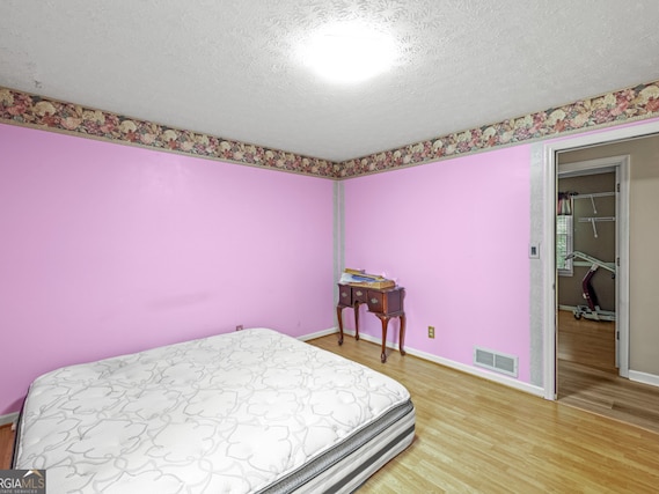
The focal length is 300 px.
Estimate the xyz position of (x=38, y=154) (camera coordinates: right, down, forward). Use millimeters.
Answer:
(-2102, -672, 2282)

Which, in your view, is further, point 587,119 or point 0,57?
point 587,119

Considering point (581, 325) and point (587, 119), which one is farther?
point (581, 325)

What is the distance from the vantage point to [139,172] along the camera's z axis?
270cm

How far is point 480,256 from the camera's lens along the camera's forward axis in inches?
110

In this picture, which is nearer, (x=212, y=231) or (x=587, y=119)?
(x=587, y=119)

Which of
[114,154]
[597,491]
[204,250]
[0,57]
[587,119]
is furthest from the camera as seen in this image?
[204,250]

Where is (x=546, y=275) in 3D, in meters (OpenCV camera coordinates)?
(1.78, 0.24, 2.38)

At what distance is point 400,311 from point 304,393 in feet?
6.11

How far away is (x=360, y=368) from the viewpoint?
207 cm

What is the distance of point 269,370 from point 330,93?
196 cm

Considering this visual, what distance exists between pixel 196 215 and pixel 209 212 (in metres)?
0.13

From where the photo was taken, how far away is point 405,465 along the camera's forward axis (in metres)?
1.71

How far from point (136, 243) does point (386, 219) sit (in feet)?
8.42

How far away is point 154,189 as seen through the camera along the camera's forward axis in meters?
2.78

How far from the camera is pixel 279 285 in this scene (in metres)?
3.65

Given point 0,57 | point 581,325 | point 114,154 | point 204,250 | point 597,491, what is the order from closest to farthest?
point 597,491 < point 0,57 < point 114,154 < point 204,250 < point 581,325

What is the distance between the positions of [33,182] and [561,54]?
352 cm

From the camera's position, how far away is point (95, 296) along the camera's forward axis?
98.2 inches

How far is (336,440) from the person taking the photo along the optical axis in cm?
146

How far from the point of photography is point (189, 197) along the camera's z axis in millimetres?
2968

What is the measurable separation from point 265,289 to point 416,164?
2.22 metres

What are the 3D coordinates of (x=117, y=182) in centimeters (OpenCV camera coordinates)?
(-176, -54, 259)
